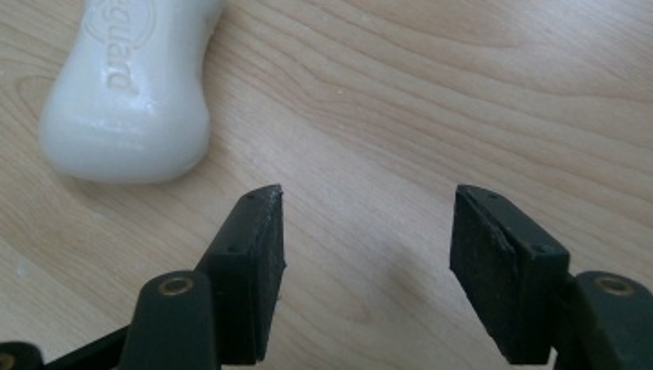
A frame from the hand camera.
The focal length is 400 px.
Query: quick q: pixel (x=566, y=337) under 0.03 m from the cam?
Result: Nope
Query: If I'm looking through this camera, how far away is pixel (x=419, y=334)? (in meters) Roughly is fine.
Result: 0.12
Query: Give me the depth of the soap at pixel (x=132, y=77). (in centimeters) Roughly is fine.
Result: 12
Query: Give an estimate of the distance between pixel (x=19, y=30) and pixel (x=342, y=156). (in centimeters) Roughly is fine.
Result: 14
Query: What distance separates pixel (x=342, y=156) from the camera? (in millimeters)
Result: 144
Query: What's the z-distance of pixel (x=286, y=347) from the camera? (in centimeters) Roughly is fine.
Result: 12
